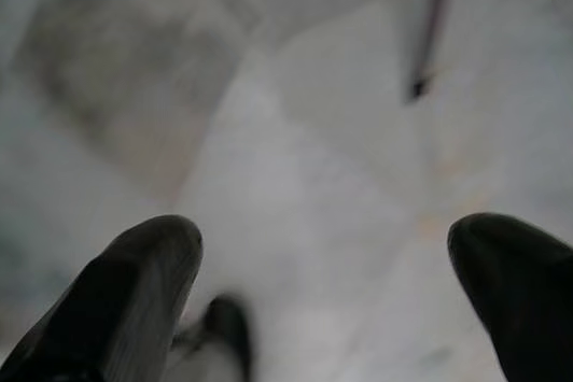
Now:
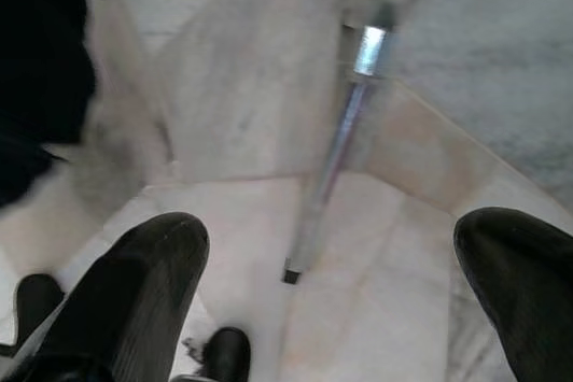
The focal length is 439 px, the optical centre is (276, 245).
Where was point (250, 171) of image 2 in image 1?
[336, 4]
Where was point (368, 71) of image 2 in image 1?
out of view
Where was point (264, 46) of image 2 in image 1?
out of view
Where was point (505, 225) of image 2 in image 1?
on the gripper
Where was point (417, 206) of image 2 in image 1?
out of view
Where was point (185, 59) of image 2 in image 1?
out of view
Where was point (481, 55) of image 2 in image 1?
out of view
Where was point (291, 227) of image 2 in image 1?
[399, 42]
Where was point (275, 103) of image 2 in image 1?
out of view
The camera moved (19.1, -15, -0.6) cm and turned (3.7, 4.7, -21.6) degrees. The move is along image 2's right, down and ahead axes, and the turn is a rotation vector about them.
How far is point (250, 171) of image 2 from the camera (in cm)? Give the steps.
Match in image 1: (336, 4)
Lens distortion: small
Without the rotation = (336, 4) rotated by (-3.7, -4.7, 21.6) degrees = (375, 73)
Shift in x = 375 − 250 = 125 px
Pixels from centre = 375 − 276 = 99 px
Depth = (focal length × move right − pixels from centre × move ahead) ÷ shift = (439 × 19.1 − 99 × (-0.6)) ÷ 125 = (8384.9 − (-59.4)) ÷ 125 = 8444.3 ÷ 125 = 67.6 cm
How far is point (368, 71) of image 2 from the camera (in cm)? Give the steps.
Match in image 1: out of view, so can't triangulate
Estimated depth ≈ 33.9 cm
